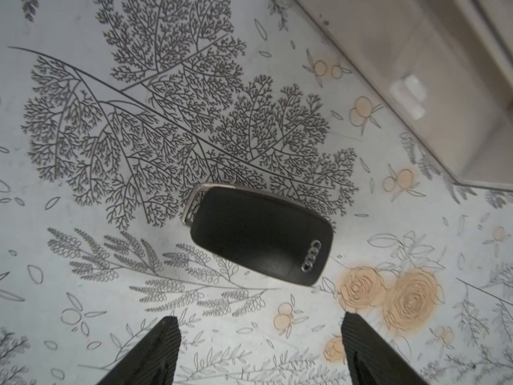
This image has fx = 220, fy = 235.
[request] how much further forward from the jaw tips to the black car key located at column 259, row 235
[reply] 0.7 inches
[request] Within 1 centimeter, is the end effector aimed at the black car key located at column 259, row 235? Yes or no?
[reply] no
